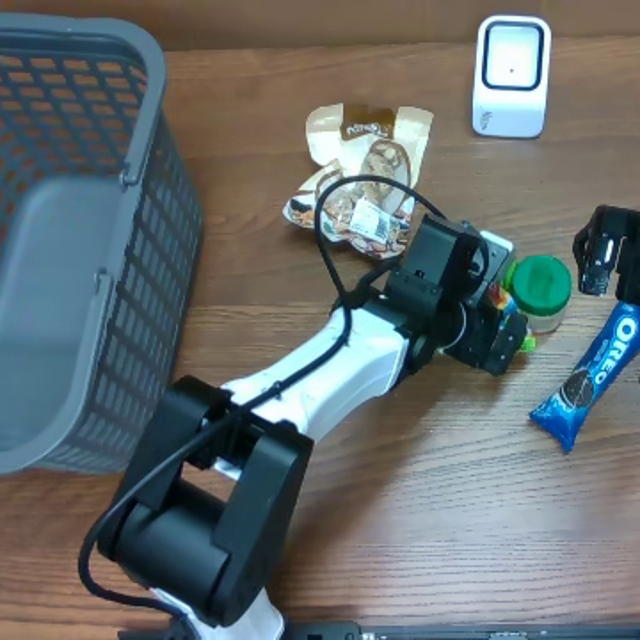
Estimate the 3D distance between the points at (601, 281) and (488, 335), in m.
0.216
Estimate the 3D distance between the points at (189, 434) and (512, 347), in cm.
41.8
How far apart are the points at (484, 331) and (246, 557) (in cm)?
40.7
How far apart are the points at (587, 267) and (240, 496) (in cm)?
30.0
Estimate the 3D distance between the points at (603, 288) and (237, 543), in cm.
32.2
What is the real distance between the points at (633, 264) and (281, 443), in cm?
28.4
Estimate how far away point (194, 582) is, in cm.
46.0
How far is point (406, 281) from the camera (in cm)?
70.7
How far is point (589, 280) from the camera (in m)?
0.608
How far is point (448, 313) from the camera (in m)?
0.761
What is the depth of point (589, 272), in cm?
60.7
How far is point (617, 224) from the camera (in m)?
0.598
